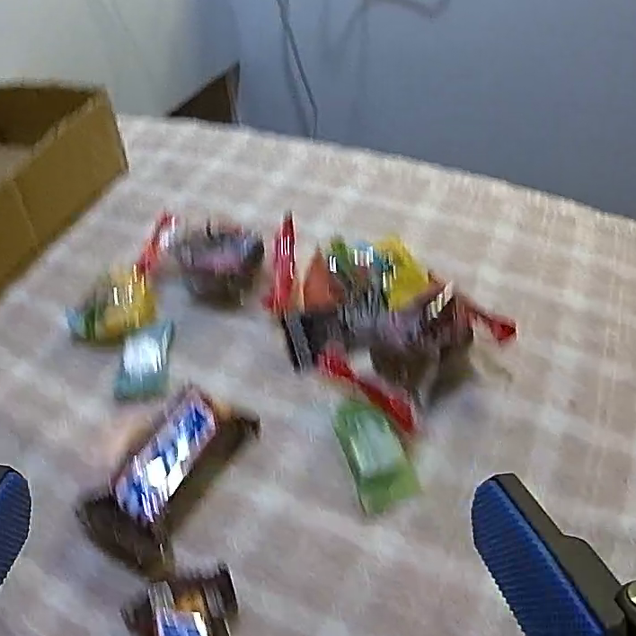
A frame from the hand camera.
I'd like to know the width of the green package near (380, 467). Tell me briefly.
About 2.4 cm.
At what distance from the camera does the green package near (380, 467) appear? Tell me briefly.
I'd say 21.5 cm.
